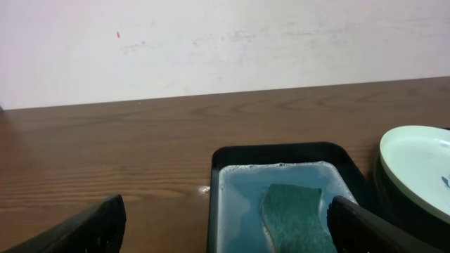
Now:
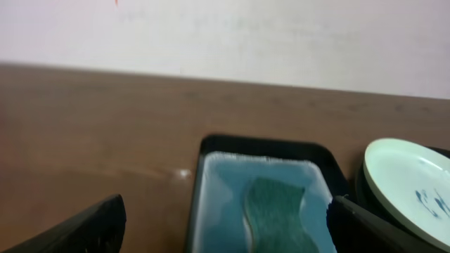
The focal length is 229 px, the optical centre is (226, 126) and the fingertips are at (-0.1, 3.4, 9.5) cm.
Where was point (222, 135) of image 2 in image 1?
[233, 147]
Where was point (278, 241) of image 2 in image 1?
[299, 246]
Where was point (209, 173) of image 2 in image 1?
[225, 186]
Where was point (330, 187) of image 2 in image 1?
[348, 184]
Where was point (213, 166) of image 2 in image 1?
[227, 179]
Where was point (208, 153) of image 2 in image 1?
[222, 167]
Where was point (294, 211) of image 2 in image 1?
[313, 213]
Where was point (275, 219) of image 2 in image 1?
[294, 225]
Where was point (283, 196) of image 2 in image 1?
[300, 199]
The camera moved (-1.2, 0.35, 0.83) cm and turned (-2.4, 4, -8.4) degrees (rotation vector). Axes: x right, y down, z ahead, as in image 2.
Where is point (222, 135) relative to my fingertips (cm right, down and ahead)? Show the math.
Same point in image 1: (233, 147)
Lens distortion: small
Without the rotation = (233, 147) rotated by (2.4, -4, 8.4) degrees = (215, 137)
Shift in x = 215 - 222 = -7 px, too small to triangulate
Depth: about 33.6 cm
Right of the camera = (x - centre x) * depth / focal length = (222 - 226) * 33.6 / 229 = -0.6 cm
Down from the camera = (y - centre y) * depth / focal length = (135 - 126) * 33.6 / 229 = 1.3 cm
Offset = (right, down, depth) - fingertips = (-0.6, 1.3, 33.6) - (-0.1, 3.4, 9.5) = (-0.5, -2.1, 24.1) cm
Is that point where the fingertips would close? no
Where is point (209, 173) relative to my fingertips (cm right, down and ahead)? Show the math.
Same point in image 1: (225, 186)
Lens distortion: small
Without the rotation = (225, 186) rotated by (2.4, -4, 8.4) degrees = (201, 174)
Shift in x = 201 - 209 = -8 px, too small to triangulate
Depth: about 31.5 cm
Right of the camera = (x - centre x) * depth / focal length = (209 - 226) * 31.5 / 229 = -2.3 cm
Down from the camera = (y - centre y) * depth / focal length = (173 - 126) * 31.5 / 229 = 6.5 cm
Offset = (right, down, depth) - fingertips = (-2.3, 6.5, 31.5) - (-0.1, 3.4, 9.5) = (-2.2, 3.1, 22.0) cm
Is that point where the fingertips would close? no
